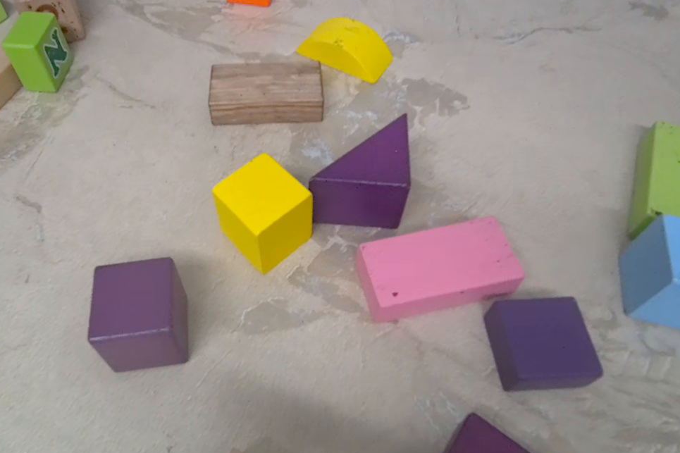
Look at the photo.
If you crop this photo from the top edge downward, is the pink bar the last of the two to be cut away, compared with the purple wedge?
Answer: yes
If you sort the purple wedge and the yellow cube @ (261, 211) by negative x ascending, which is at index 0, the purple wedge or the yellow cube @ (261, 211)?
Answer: the purple wedge
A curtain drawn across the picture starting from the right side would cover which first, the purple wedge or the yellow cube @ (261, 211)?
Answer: the purple wedge
